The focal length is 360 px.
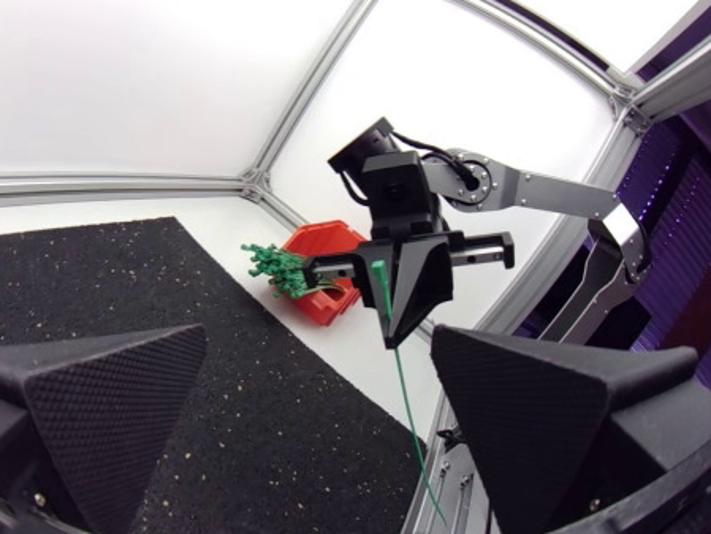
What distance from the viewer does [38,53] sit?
27.2cm

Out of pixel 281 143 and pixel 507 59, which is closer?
pixel 507 59

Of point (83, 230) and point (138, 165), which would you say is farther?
point (138, 165)

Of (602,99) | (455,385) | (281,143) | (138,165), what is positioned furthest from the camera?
(281,143)

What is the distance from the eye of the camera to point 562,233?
693mm

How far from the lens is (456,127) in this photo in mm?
766

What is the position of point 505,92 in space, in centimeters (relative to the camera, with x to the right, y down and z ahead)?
(35.9, -39.1, 70.9)

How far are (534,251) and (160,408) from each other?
809mm

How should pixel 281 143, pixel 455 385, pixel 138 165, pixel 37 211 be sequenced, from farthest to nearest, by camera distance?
pixel 281 143, pixel 138 165, pixel 37 211, pixel 455 385

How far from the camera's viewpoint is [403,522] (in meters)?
0.353

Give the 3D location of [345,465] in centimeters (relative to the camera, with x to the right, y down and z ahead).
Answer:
(-0.6, 24.1, 39.0)

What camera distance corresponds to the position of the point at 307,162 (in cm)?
90.6

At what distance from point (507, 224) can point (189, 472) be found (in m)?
0.750

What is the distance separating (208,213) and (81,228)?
32.9 centimetres

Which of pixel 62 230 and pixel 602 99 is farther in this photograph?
pixel 602 99

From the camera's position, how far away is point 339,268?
0.283 m

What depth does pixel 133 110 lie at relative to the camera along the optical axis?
0.495 metres

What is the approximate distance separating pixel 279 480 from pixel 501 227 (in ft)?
2.210

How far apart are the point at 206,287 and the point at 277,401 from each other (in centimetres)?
20.9

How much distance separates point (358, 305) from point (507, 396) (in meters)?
0.745

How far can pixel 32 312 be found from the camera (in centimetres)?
26.2

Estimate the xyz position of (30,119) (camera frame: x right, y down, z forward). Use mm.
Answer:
(-468, -206, 327)

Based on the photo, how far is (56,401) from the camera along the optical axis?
0.034 m
